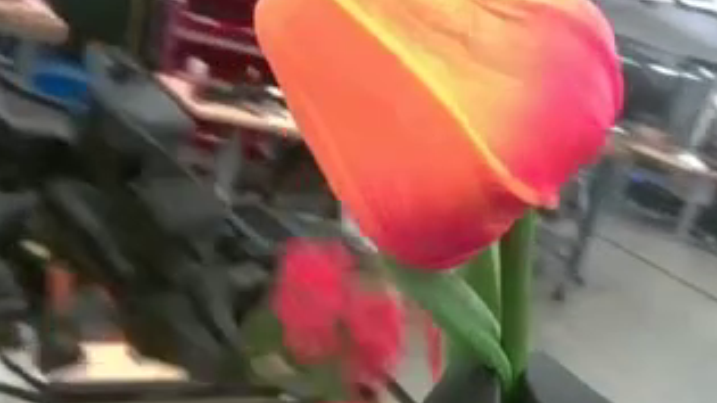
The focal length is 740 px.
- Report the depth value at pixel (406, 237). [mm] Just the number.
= 88
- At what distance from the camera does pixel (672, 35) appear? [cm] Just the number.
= 549.5
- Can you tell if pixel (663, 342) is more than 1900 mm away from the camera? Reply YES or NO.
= YES.
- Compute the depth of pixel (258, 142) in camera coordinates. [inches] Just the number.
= 141.1
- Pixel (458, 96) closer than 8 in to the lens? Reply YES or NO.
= YES.
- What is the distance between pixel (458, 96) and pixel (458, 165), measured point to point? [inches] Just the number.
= 0.3
